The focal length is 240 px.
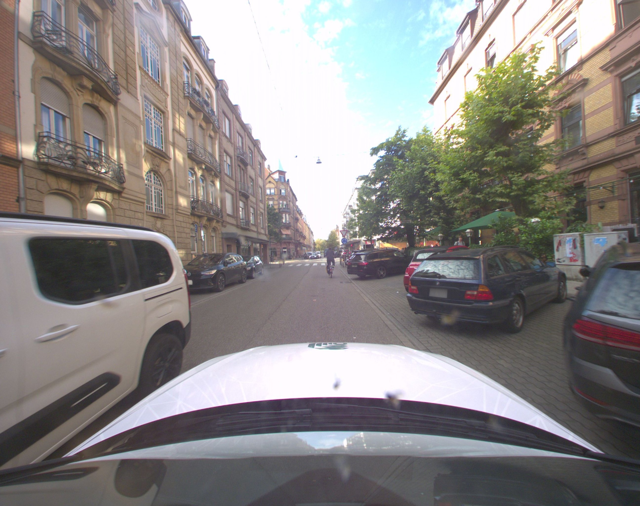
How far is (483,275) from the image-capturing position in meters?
3.85

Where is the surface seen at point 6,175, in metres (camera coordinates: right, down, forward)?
(-8.44, -2.00, 6.36)

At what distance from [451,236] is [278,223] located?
138ft

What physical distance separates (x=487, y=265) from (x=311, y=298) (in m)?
5.03

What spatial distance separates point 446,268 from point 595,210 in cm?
1087

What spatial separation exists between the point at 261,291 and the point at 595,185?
1378 cm

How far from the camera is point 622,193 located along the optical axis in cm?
935

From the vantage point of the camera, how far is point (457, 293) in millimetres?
4011

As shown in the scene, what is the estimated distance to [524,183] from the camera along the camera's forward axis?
31.8 ft

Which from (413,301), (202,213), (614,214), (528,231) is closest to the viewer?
(413,301)

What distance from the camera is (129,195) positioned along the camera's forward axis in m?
10.1

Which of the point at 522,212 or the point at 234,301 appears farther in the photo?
the point at 522,212

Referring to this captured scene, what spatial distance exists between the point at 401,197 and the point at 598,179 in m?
9.19

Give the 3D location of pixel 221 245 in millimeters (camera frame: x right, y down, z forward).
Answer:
(-8348, -504, 19490)

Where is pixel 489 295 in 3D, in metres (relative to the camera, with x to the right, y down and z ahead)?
(2.60, 0.68, 3.78)

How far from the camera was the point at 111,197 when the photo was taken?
30.9 feet

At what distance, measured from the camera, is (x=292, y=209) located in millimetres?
66682

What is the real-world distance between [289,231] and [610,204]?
52.9 metres

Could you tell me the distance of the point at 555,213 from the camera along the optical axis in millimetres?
9939

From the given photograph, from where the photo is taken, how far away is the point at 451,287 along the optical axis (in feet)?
13.5

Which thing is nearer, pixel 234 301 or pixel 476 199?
pixel 234 301

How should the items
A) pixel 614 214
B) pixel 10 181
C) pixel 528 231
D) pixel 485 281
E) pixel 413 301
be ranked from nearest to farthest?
pixel 485 281 < pixel 413 301 < pixel 10 181 < pixel 528 231 < pixel 614 214

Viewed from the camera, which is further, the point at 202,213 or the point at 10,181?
the point at 202,213
